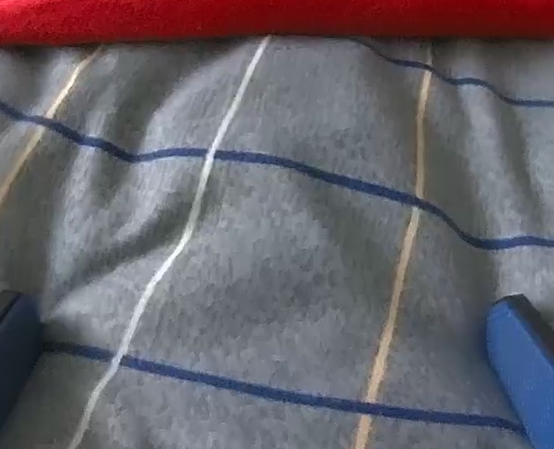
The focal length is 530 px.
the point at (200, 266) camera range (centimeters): 10
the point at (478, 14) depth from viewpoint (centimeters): 14
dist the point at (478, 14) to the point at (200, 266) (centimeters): 11
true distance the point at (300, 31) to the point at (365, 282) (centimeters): 8
